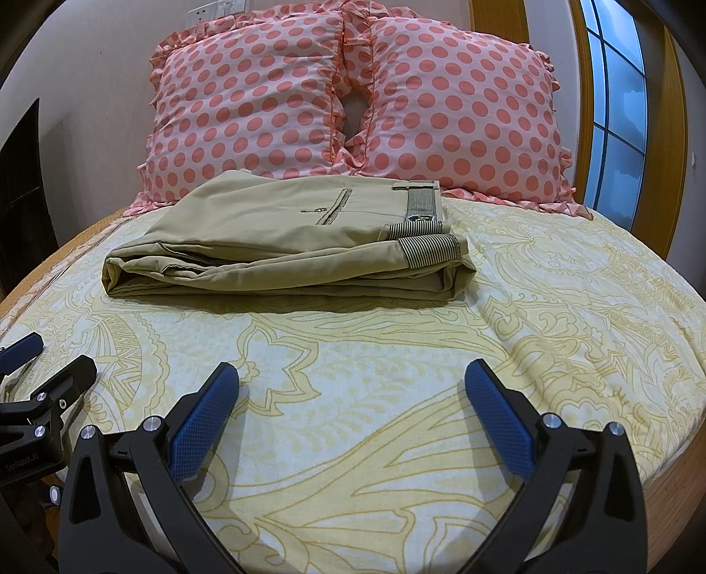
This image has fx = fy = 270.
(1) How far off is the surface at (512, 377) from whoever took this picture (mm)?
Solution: 109
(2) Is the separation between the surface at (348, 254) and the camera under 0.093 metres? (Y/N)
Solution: N
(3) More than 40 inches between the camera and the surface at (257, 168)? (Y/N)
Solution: N
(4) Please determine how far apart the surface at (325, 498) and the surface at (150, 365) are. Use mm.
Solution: 115
